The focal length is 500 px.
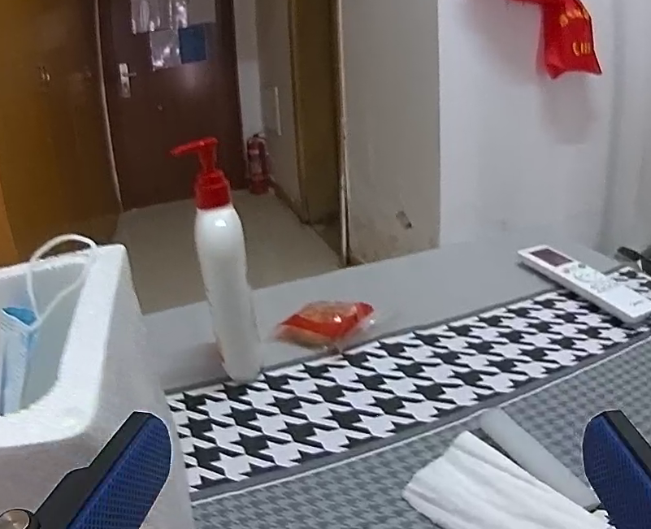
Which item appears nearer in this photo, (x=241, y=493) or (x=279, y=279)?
(x=241, y=493)

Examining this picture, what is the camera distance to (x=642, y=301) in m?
0.44

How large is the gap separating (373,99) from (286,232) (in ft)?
4.23

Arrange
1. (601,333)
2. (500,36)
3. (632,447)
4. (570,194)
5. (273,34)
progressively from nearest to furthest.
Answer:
1. (632,447)
2. (601,333)
3. (500,36)
4. (570,194)
5. (273,34)

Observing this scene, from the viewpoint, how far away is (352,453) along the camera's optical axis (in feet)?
1.08

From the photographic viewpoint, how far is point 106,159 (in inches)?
128.91

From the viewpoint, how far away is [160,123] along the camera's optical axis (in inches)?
141.01

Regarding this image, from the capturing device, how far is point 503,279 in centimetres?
55.1

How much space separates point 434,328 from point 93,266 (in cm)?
32.3

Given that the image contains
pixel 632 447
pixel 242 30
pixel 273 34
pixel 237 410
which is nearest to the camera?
pixel 632 447

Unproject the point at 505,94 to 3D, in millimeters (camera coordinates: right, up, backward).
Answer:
(549, 532, -1421)

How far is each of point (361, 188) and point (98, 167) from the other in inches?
72.54

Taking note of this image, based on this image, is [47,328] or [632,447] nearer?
[632,447]

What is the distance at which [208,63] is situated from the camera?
353.6cm

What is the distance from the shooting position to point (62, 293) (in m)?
0.24

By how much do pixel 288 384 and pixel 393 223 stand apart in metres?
1.50

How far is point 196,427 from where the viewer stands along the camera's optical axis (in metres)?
0.37

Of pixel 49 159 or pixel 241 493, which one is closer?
pixel 241 493

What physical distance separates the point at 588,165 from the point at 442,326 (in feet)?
4.89

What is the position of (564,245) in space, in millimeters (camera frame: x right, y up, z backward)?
(325, 26, -629)

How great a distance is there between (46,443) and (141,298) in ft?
7.60

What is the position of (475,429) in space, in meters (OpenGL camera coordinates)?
(0.107, -0.120, -0.338)

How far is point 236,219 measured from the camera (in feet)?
1.26
